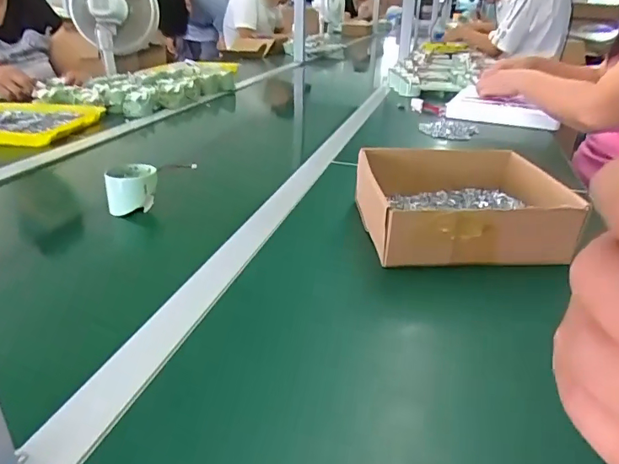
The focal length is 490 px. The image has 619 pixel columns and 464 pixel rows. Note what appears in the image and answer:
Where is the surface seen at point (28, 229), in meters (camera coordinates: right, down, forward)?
(-1.025, -0.008, 1.776)

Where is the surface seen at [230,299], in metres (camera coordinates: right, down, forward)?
(-0.088, 0.074, 0.541)

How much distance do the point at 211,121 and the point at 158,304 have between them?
1.23m

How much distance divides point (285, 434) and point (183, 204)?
1715 mm

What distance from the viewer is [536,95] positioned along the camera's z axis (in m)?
1.07

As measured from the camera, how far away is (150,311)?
7.841 ft

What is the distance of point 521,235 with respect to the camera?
49.3cm

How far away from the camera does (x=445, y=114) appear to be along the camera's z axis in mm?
1160

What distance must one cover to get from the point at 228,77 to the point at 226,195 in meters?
0.86

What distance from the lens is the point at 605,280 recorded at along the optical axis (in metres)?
0.12

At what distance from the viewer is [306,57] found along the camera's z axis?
2.29m

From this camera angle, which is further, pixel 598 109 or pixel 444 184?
pixel 598 109

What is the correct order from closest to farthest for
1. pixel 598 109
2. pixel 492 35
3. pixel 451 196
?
1. pixel 451 196
2. pixel 598 109
3. pixel 492 35

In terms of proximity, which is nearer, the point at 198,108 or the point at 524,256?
the point at 524,256

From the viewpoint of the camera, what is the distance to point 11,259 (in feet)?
6.04

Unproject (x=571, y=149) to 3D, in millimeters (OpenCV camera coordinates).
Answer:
(560, -176, 1041)

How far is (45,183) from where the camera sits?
5.417 ft

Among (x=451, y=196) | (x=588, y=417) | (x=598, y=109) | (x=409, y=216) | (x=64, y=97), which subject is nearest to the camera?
(x=588, y=417)

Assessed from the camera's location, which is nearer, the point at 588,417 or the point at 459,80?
the point at 588,417

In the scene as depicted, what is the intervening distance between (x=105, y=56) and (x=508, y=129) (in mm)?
1673

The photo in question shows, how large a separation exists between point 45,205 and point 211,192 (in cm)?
67.7

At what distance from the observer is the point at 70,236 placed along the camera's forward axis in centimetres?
185.7

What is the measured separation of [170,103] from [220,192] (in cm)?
98.9
